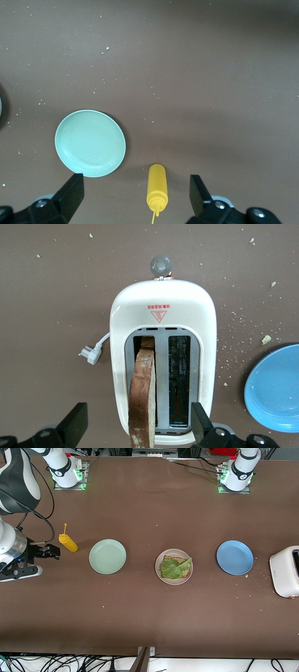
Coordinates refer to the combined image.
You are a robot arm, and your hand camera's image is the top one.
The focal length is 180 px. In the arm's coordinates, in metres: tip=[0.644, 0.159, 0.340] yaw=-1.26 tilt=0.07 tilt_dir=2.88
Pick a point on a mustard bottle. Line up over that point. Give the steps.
Mustard bottle: pixel (157, 188)
Where the gripper would land: (150, 112)
Error right in the picture ≈ 0.017 m
Error up in the picture ≈ -0.156 m
Picture right, in the arm's axes = (cos(yaw), sin(yaw)) = (cos(-1.26), sin(-1.26)) = (0.306, -0.952)
Picture up, in the arm's axes = (-sin(yaw), cos(yaw)) = (0.952, 0.306)
Move = error right · picture right + error up · picture up = 0.017 · (0.306, -0.952) + (-0.156) · (0.952, 0.306) = (-0.143, -0.064) m
Goal = tip + move = (0.644, 0.159) + (-0.143, -0.064) = (0.501, 0.095) m
Length of the move = √((-0.143)² + (-0.064)²) = 0.157 m
Lined up to begin with (within 0.02 m)? 0.157 ≥ 0.02, so no
